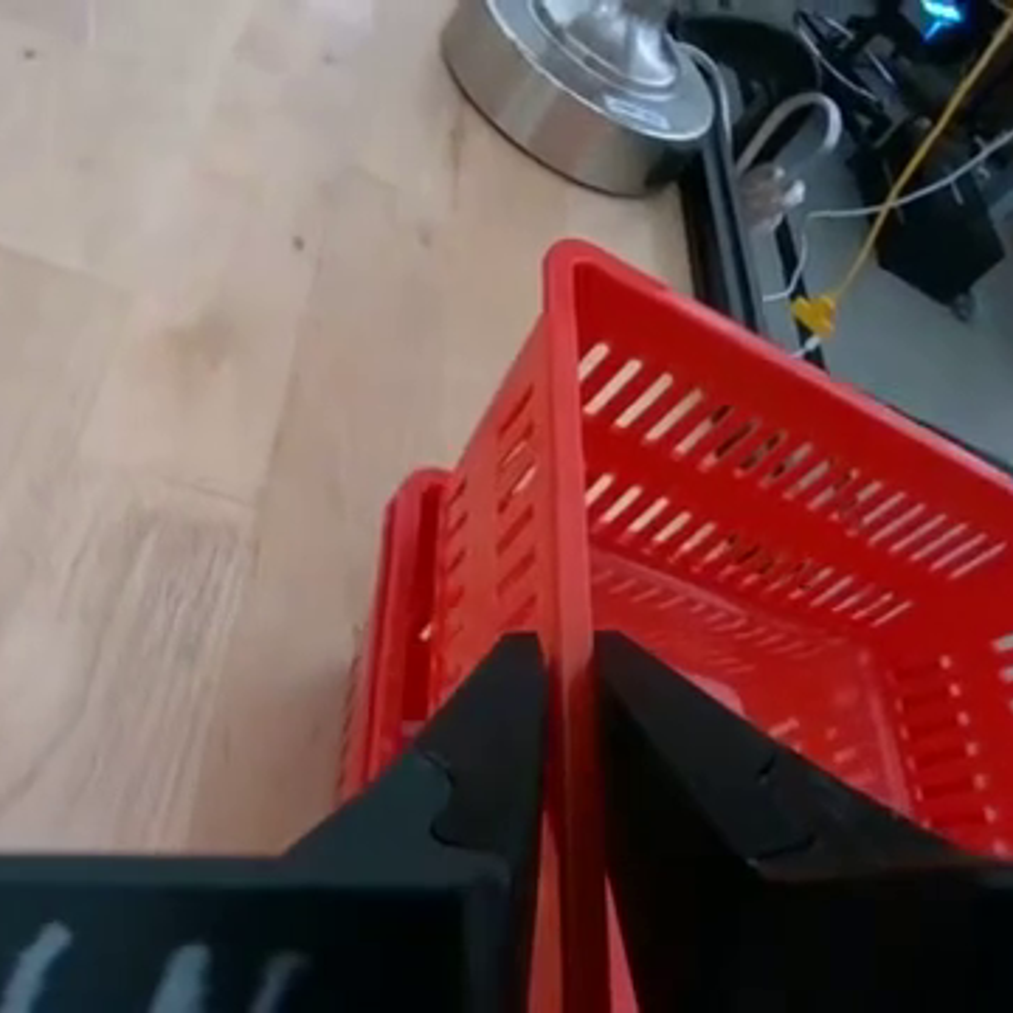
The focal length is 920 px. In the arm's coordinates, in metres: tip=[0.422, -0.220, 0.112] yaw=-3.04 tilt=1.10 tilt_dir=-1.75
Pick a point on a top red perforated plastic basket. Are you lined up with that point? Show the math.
Top red perforated plastic basket: pixel (837, 606)
Where the gripper would land if lowered straight down: (264, 907)
Offset right in the picture: about 0.115 m
Offset up in the picture: about 0.071 m
Picture right, in the arm's axes = (cos(yaw), sin(yaw)) = (cos(-3.04), sin(-3.04)) = (-0.995, -0.101)
Picture up, in the arm's axes = (-sin(yaw), cos(yaw)) = (0.101, -0.995)
Move = offset right * picture right + offset up * picture up = 0.115 * (-0.995, -0.101) + 0.071 * (0.101, -0.995) = (-0.107, -0.082) m
Goal = tip + move = (0.422, -0.220) + (-0.107, -0.082) = (0.315, -0.302) m
Distance to move = sqrt((-0.107)^2 + (-0.082)^2) = 0.135 m
Lined up (within 0.02 m)? 0.135 >= 0.02, so no
